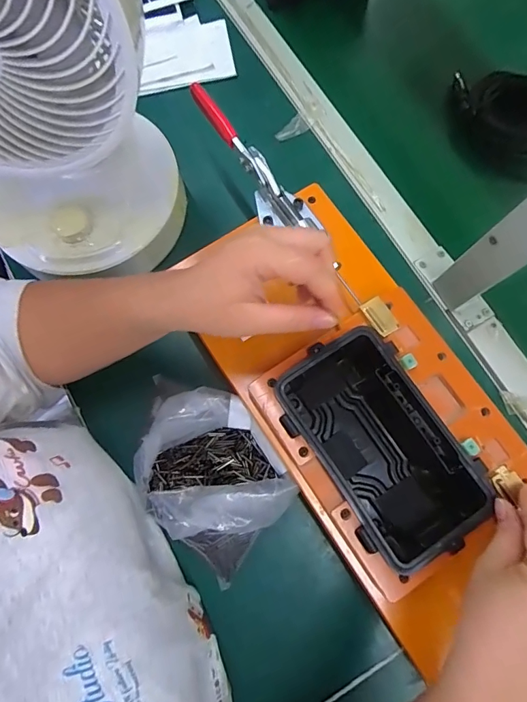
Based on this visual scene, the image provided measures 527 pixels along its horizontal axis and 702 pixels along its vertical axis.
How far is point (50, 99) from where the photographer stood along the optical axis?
30.5cm

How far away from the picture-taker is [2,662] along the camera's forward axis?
8.41 inches

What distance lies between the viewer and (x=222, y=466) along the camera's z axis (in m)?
0.402

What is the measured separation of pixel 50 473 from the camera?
29.9 cm

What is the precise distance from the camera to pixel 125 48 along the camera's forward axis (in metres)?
0.280

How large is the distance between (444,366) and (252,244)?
195 millimetres

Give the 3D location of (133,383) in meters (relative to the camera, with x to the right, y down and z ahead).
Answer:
(-0.152, 0.038, 0.487)

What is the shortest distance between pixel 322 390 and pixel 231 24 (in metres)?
0.501

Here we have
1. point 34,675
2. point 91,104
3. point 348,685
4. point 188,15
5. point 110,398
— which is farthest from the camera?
point 188,15

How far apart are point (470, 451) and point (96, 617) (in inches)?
11.34

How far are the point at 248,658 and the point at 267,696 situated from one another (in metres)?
0.036

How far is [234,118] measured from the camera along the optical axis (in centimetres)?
52.9

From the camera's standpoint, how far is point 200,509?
0.373m

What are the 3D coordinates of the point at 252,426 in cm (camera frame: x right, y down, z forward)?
(-1.1, 7.2, 39.7)

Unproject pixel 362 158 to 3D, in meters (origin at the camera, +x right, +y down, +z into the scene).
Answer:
(0.119, -0.231, 0.500)

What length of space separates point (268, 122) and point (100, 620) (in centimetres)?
53.4

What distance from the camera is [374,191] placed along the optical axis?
0.493 m

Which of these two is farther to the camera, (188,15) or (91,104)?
(188,15)

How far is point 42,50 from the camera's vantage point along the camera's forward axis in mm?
275

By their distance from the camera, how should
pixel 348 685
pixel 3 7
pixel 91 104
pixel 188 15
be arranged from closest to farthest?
pixel 3 7 < pixel 91 104 < pixel 348 685 < pixel 188 15

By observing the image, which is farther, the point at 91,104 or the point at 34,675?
the point at 91,104

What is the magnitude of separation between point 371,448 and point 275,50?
0.522 metres

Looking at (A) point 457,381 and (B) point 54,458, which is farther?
(A) point 457,381
